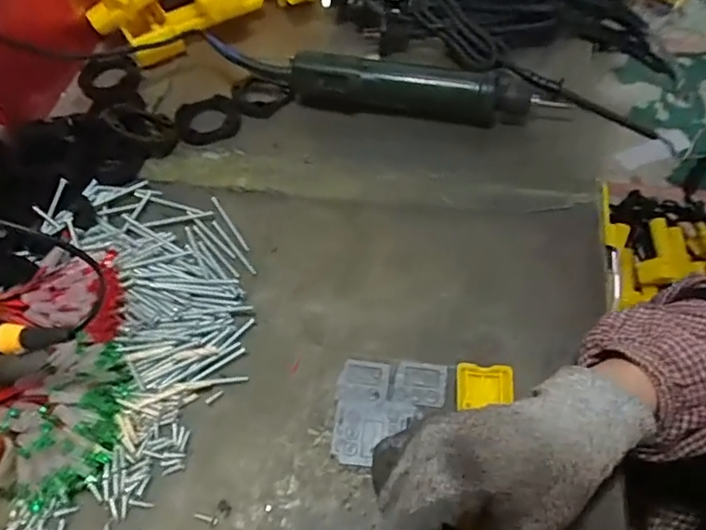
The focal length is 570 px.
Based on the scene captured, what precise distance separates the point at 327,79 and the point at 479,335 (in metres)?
0.261

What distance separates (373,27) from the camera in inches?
21.99

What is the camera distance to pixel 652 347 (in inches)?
12.89

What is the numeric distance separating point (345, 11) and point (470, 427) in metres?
0.458

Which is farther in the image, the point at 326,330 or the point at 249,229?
the point at 249,229

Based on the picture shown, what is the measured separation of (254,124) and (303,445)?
0.993 feet

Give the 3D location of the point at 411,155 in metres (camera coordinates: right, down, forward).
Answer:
(0.050, -0.095, 0.494)

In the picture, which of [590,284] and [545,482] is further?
[590,284]

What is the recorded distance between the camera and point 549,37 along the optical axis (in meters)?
0.565

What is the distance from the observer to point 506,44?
21.85 inches

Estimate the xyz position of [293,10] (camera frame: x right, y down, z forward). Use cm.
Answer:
(-6.5, -27.4, 61.5)

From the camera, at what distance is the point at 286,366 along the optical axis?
0.393 meters

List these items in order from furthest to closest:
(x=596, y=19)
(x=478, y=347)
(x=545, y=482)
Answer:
(x=596, y=19) > (x=478, y=347) > (x=545, y=482)

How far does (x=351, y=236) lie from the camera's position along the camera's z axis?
1.467ft

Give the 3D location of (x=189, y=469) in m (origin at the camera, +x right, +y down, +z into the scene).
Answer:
(-0.103, 0.128, 0.358)

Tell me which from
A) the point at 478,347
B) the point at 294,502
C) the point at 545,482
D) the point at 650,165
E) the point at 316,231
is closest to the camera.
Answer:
the point at 545,482

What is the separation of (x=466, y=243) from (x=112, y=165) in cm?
30.4

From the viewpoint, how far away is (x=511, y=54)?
21.89 inches

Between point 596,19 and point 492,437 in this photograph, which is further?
point 596,19

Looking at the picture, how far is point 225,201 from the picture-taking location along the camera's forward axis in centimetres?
47.2

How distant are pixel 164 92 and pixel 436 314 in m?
0.345

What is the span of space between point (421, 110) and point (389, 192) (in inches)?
3.78

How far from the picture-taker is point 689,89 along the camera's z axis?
1.515m
